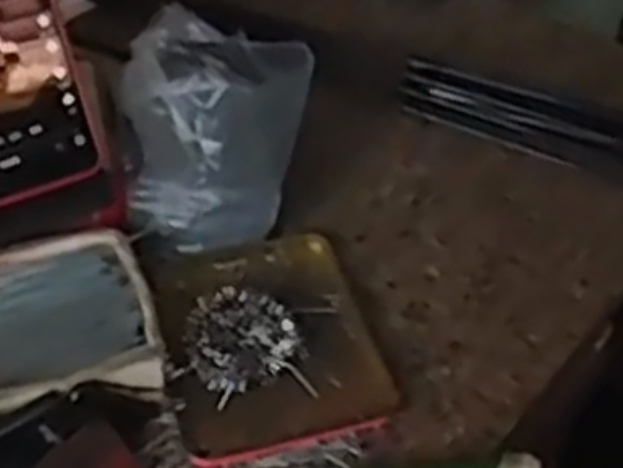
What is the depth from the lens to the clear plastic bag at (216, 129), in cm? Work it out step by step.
Edge pixels: (183, 8), (183, 251)
True size across the line of sight ≈ 12.5 cm
Apparent size = 251 − 8 = 243 px
Focal length ≈ 1130 px
Distance = focal length × true size / apparent size = 1130 × 12.5 / 243 = 58.1 cm
